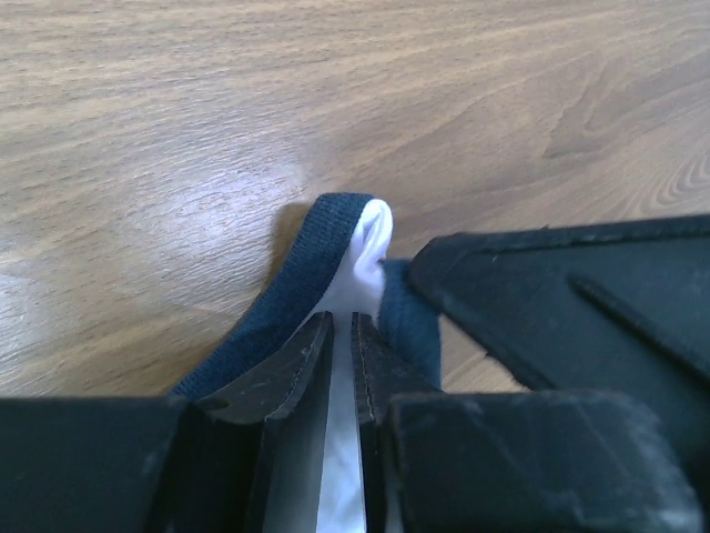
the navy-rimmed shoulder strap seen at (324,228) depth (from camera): 0.142 meters
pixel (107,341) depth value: 0.118 meters
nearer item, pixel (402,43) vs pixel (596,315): pixel (596,315)
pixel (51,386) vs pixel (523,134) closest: pixel (51,386)
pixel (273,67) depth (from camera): 0.139 meters
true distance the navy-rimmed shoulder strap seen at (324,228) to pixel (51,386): 0.087 meters
